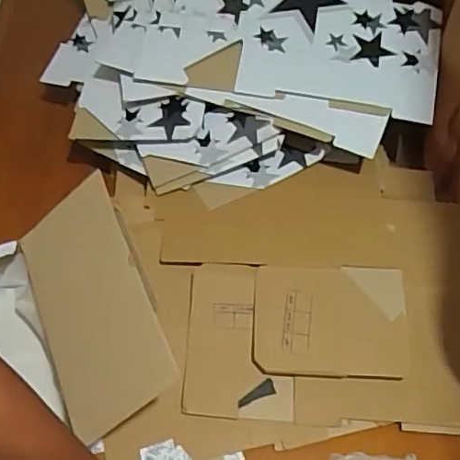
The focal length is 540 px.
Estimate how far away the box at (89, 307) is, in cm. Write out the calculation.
Endpoints: (50, 210), (131, 416)
Actual span ≈ 24.4 cm
Span in pixels = √((131 − 50)² + (416 − 210)²) = 221 px
Depth = focal length × actual span ÷ span in pixels = 540 × 24.4 ÷ 221 = 59.6 cm
